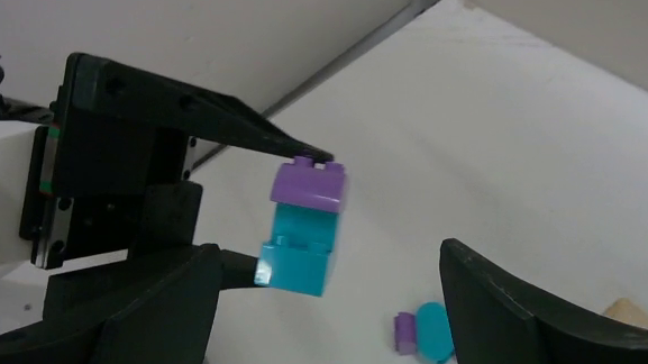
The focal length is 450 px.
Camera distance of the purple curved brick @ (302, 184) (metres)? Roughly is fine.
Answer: 0.21m
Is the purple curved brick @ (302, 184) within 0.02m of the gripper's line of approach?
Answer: Nope
